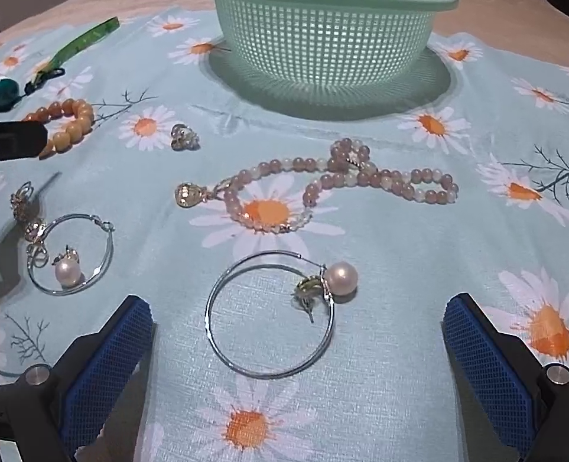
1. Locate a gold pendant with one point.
(190, 195)
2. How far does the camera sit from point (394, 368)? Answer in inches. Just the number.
4.4
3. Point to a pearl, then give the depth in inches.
(341, 279), 5.0 inches
